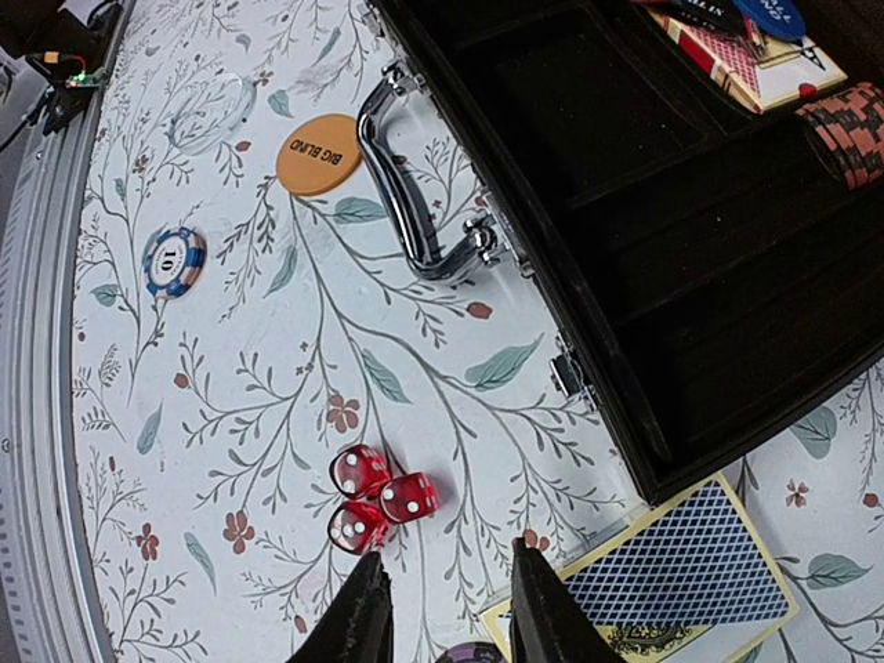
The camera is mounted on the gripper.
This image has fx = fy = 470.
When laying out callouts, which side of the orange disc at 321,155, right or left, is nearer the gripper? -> right
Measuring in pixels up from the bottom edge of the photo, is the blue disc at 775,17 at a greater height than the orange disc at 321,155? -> yes
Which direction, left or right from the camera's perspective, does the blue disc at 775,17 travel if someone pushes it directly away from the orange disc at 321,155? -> right
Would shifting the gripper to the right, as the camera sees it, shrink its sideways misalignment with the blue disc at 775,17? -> yes
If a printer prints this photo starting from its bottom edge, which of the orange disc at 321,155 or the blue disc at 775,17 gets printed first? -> the orange disc
